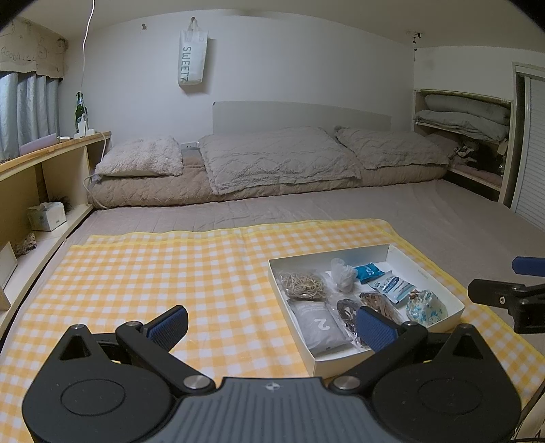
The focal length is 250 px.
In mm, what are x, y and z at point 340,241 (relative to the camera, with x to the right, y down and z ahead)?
(197, -22, 712)

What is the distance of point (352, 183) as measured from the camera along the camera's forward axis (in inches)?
45.31

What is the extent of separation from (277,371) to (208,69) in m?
1.36

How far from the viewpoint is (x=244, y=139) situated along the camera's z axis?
1.13 m

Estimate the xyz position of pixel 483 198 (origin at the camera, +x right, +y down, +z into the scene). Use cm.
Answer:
(123.4, -29.7, 108.1)

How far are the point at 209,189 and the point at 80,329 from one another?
953 mm

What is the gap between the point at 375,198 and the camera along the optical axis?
103.9 centimetres

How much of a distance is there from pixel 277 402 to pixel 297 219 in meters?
0.79

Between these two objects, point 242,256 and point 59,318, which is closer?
point 59,318

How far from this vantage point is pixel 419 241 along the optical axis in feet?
2.33

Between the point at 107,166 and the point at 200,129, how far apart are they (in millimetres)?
556

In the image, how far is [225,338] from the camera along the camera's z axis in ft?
1.33

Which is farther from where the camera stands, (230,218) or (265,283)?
(230,218)

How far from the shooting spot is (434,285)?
0.45 m

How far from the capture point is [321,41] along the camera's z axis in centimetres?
109.9

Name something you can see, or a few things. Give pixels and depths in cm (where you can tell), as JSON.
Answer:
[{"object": "shallow white box", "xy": [421, 281], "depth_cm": 49.1}, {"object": "low wooden shelf", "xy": [51, 157]}, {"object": "yellow checked cloth", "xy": [170, 269], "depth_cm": 57.5}, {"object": "tissue box", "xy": [48, 215]}, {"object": "floral pouch", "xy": [426, 305], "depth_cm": 39.2}, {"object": "white crumpled bag", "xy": [344, 274], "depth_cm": 49.3}]

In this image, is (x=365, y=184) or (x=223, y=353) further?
(x=365, y=184)

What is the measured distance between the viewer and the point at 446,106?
46.63 inches
